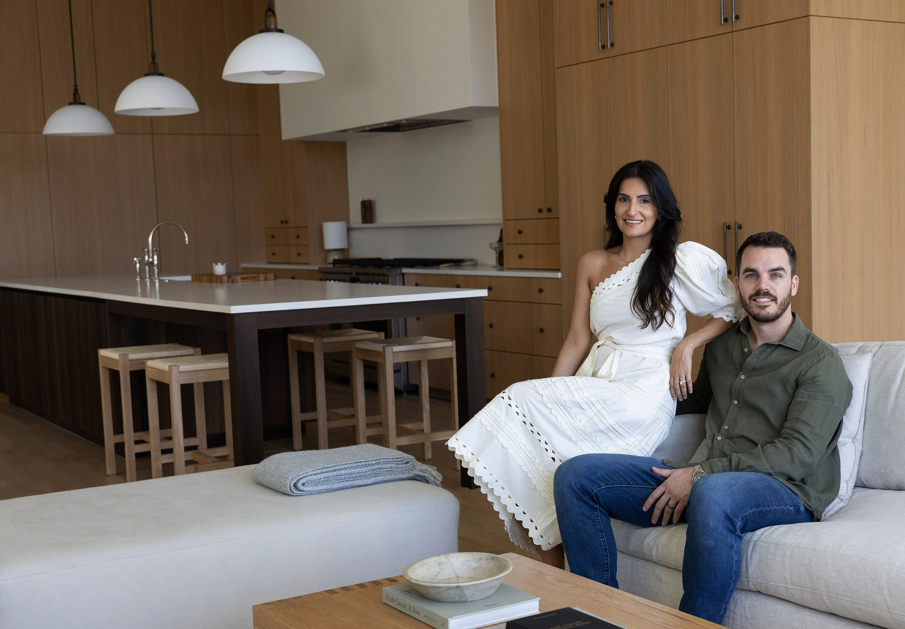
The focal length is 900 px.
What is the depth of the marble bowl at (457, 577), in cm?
153.7
